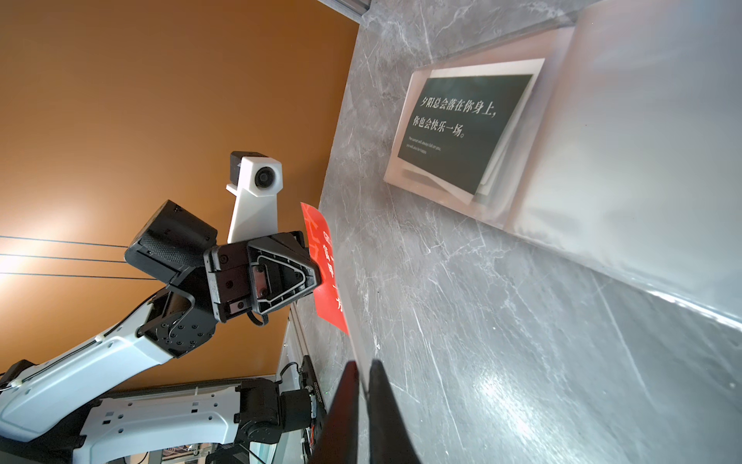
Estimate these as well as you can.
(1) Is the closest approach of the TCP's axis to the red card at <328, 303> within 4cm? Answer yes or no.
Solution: no
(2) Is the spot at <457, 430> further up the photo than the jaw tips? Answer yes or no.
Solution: no
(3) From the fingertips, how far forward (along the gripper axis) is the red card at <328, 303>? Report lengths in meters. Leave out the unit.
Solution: 0.100
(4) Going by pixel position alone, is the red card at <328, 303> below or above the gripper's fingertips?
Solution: above
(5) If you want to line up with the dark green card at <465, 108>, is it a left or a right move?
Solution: right
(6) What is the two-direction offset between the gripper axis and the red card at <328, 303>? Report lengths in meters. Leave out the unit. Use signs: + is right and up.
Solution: [-0.029, -0.058]
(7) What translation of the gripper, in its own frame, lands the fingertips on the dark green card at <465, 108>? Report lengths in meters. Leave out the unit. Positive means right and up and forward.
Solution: [0.096, 0.071, 0.209]
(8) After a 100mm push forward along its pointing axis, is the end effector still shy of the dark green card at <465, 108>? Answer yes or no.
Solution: yes
